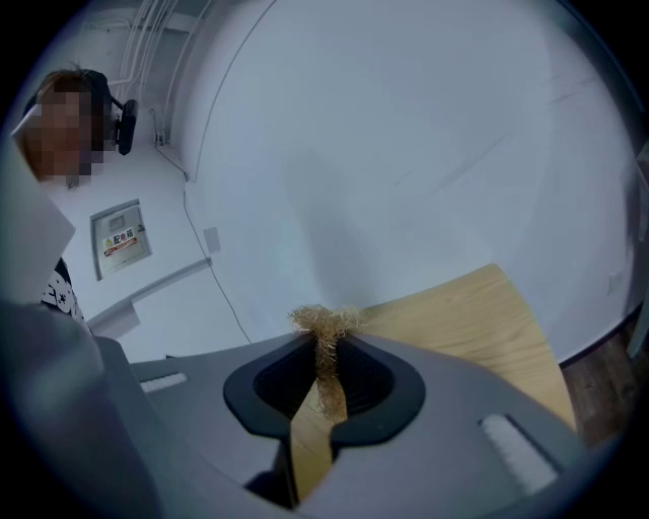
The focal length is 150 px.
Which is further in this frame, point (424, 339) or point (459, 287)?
point (459, 287)

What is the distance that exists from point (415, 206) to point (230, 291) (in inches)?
48.07

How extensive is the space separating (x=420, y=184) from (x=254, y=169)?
632 millimetres

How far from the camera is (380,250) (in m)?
0.430

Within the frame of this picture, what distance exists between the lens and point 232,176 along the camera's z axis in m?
0.688

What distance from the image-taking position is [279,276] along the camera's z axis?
0.741m

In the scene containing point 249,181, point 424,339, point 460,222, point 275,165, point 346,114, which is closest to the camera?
point 424,339

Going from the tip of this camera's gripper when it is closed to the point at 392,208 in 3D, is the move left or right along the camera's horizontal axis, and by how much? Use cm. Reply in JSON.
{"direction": "right", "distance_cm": 18.6}

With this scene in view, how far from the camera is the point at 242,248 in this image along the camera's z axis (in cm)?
85.5

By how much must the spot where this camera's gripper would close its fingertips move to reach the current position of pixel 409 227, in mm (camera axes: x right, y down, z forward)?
(228, -121, 257)

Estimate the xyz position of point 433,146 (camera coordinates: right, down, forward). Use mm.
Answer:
(249, -244, 261)

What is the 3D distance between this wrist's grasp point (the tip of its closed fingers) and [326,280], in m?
0.482

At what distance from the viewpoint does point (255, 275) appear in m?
0.885

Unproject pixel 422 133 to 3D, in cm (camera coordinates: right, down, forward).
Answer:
(22.6, -27.7, 26.1)

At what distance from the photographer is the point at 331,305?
0.622m

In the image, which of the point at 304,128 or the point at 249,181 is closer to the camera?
the point at 304,128

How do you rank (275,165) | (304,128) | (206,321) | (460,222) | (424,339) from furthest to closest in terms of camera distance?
(206,321) → (275,165) → (304,128) → (460,222) → (424,339)

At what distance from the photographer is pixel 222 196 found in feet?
2.638

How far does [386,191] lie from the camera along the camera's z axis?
360mm

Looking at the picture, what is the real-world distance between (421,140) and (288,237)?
1.769ft

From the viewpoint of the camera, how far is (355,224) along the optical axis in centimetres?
44.2

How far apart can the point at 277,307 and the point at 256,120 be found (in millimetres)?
961

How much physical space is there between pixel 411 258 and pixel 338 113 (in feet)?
1.496

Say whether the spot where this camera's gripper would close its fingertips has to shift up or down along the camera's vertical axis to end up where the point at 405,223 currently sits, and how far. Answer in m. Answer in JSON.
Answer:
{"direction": "up", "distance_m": 0.132}

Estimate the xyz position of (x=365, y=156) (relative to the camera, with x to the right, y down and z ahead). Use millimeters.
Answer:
(109, -254, 353)

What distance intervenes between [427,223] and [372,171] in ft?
0.628
